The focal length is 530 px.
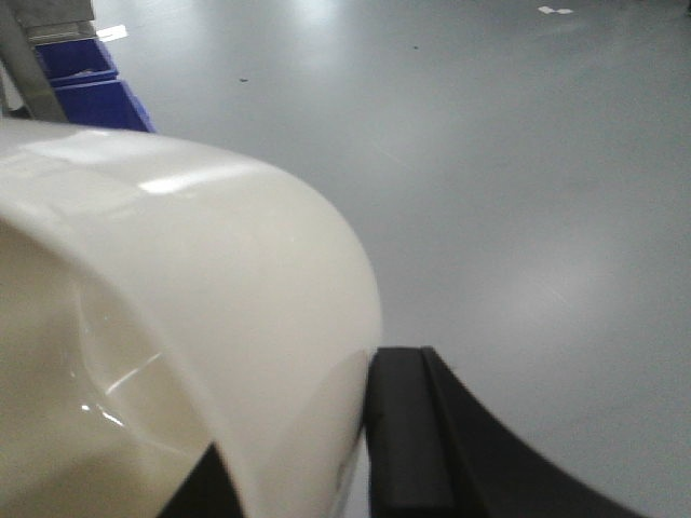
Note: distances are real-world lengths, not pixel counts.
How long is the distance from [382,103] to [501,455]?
2103 mm

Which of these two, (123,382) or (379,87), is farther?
(379,87)

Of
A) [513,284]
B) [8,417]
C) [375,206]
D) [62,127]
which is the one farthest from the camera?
[375,206]

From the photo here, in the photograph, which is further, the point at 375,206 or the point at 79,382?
the point at 375,206

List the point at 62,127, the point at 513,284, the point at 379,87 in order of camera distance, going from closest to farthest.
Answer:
the point at 62,127 → the point at 513,284 → the point at 379,87

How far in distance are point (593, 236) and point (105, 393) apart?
1.509 metres

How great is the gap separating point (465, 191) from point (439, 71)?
700mm

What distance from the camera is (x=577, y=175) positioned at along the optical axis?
168.1cm

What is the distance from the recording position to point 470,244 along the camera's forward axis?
4.975 ft

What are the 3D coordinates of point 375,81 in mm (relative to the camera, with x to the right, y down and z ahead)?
(116, -659, 2210)

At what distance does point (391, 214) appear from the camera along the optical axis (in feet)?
5.433

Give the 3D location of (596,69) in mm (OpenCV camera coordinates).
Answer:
(972, -672, 2114)

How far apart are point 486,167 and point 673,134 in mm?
654

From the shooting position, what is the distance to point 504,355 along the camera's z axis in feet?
4.072

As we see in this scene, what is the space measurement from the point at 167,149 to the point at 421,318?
50.48 inches

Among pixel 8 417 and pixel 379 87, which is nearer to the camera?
pixel 8 417

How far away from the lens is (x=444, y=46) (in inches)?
88.78

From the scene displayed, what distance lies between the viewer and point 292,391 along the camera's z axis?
0.332 feet

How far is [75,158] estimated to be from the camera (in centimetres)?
10.7

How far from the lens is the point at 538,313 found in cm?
132.5

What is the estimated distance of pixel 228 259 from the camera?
0.356 feet

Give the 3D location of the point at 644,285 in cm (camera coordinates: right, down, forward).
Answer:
(75.7, 11.3, 138.2)

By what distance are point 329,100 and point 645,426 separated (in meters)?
1.579
